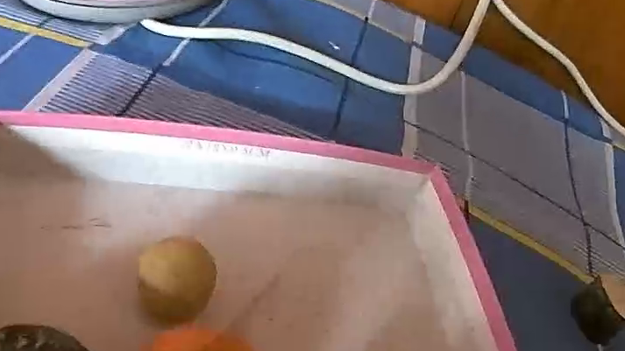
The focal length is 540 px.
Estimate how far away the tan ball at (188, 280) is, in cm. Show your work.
Physical size: about 2.4 cm
Endpoints: (138, 280), (216, 280)
Size in the image = 216 - 138 = 78 px
Distance = focal length * physical size / size in the image = 540 * 2.4 / 78 = 16.6 cm
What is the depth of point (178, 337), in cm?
14.5
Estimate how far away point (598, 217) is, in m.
0.302
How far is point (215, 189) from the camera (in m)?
0.219
